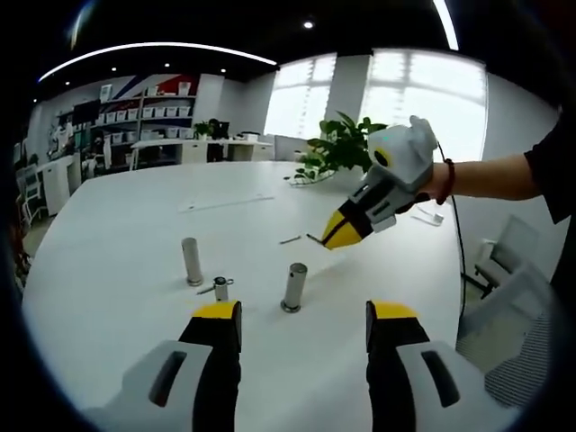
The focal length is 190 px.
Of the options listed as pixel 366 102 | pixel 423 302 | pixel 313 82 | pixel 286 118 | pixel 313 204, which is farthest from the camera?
pixel 286 118

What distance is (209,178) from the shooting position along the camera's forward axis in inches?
26.52

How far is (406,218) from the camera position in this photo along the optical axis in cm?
67.6

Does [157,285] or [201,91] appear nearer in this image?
[157,285]

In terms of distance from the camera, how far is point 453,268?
1.218ft

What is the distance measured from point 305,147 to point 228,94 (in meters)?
4.597

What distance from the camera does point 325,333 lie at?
0.646 feet

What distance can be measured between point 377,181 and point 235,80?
6308mm

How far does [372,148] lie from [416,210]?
0.817 m

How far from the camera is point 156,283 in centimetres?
19.8

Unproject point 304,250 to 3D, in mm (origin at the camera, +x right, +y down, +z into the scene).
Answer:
(10, 58, 355)

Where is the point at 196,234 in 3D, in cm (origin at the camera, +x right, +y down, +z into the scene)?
(-19.8, 2.9, 32.9)

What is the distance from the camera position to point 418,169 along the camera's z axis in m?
0.178

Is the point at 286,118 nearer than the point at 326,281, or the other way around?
the point at 326,281

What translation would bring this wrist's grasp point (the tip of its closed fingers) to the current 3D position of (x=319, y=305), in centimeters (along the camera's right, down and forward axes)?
(2.4, 5.7, 12.2)

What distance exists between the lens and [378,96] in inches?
86.70

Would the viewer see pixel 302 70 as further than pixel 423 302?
Yes

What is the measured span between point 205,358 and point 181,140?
10.233 ft

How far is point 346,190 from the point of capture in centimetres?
86.4

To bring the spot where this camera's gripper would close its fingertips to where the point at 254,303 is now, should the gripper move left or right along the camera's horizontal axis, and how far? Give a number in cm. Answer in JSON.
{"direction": "left", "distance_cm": 6.1}

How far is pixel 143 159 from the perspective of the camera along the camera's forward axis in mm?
2808

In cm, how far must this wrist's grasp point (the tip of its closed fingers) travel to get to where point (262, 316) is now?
11.7

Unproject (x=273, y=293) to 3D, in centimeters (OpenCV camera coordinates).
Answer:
(-3.5, 10.0, 24.3)

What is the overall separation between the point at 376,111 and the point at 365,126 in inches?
81.58

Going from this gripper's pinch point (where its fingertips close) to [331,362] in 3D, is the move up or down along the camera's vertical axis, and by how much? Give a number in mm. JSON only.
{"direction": "down", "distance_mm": 95}

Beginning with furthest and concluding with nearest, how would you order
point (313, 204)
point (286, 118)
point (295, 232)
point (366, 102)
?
point (286, 118) → point (366, 102) → point (313, 204) → point (295, 232)

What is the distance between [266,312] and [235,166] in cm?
87.6
